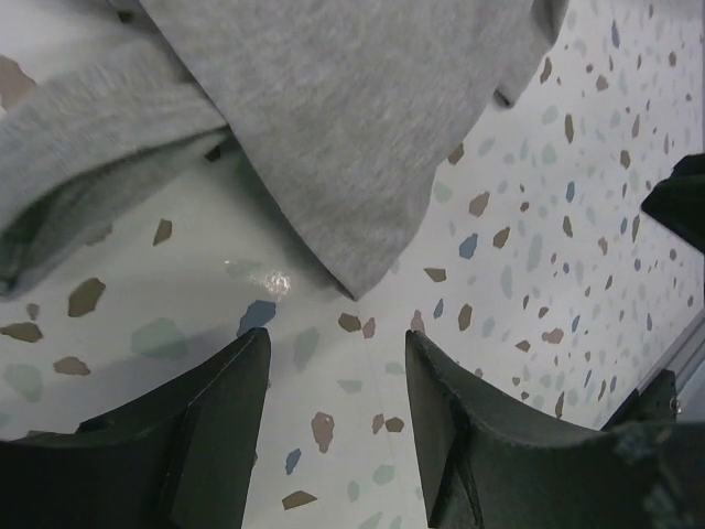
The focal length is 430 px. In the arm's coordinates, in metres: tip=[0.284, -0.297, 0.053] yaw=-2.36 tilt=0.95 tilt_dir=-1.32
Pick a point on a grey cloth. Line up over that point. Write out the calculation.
Grey cloth: at (346, 98)
Spot straight below the gripper: (280, 319)
Offset right in the image: about 0.009 m
Offset up in the image: about 0.084 m
Image right, in the arm's axes = (cos(yaw), sin(yaw)) = (cos(-2.36), sin(-2.36)) = (-0.710, -0.704)
Image up, in the arm's axes = (-sin(yaw), cos(yaw)) = (0.704, -0.710)
Move = offset right * image right + offset up * image up = 0.009 * (-0.710, -0.704) + 0.084 * (0.704, -0.710) = (0.053, -0.066) m
New position = tip + move = (0.284, -0.297) + (0.053, -0.066) = (0.337, -0.363) m
Length of the move = sqrt(0.053^2 + (-0.066)^2) = 0.085 m
Lined up to begin with (within 0.02 m)? 0.085 >= 0.02, so no
